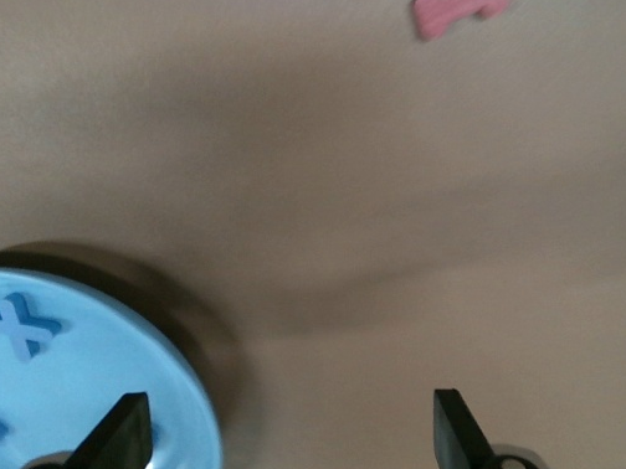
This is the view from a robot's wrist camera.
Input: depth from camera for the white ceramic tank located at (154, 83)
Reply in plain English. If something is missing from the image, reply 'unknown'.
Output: unknown
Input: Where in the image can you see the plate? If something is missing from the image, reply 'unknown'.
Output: (112, 359)
